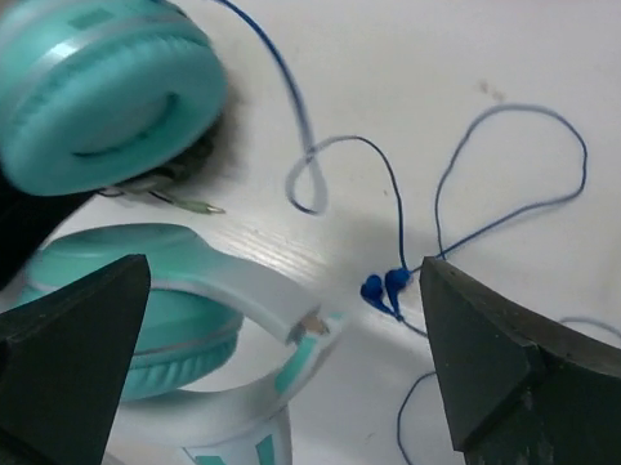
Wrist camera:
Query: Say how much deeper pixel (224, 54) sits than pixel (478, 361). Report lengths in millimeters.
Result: About 372 millimetres.
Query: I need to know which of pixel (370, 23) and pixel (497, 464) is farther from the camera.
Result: Pixel (370, 23).
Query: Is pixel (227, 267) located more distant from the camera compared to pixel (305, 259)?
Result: Nope.
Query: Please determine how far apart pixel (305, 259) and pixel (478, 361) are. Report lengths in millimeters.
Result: About 304 millimetres.
